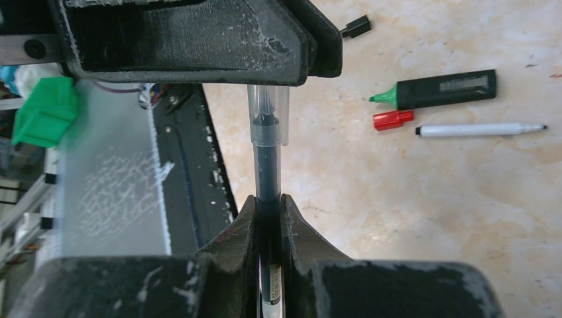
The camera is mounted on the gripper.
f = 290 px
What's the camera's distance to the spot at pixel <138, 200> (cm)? 47.4 cm.
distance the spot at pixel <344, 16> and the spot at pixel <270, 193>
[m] 0.293 m.
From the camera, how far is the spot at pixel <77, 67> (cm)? 9.6 cm.
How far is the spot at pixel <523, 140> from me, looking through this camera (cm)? 20.8 cm.
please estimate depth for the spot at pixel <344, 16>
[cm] 33.0 cm.
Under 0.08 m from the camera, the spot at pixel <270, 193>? No.
